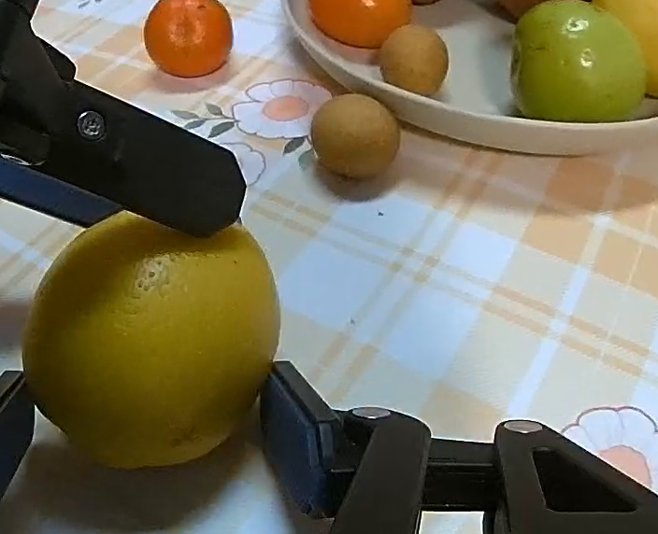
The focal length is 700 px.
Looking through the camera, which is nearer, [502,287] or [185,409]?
[185,409]

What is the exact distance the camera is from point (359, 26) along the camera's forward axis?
10.42 inches

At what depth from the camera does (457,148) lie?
238 mm

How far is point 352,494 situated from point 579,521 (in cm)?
2.8

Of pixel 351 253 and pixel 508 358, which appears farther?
pixel 351 253

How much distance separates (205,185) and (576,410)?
0.361 feet

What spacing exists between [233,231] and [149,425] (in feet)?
0.13

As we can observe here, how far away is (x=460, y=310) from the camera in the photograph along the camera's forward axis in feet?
0.63

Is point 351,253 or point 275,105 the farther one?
point 275,105

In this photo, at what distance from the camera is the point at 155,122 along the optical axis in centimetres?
12.4

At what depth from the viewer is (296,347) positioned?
187 millimetres

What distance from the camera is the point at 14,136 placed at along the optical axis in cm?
10.0

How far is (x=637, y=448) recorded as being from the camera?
160mm

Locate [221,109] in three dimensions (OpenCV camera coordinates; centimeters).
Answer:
(-4.0, -6.0, 26.1)

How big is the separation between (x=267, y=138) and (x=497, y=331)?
11.1cm

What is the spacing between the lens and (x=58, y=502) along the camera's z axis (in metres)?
0.16

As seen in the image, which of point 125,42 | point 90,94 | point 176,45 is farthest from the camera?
point 125,42

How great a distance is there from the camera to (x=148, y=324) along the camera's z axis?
0.385 feet

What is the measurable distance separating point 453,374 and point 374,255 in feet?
0.15

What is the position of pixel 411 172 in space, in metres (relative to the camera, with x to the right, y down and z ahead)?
(0.028, -0.031, 0.231)

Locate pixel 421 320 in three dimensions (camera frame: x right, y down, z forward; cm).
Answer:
(2.6, 1.5, 19.0)

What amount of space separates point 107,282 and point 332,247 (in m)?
0.10

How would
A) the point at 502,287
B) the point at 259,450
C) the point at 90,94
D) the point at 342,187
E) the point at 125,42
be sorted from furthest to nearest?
the point at 125,42, the point at 342,187, the point at 502,287, the point at 259,450, the point at 90,94
